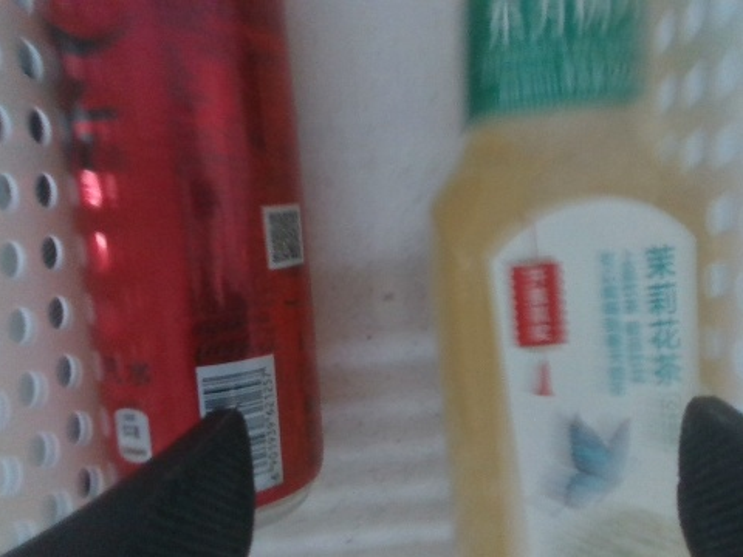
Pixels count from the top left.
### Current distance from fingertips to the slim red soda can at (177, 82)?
About 11.1 centimetres

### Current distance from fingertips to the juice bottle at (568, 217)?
About 7.3 centimetres

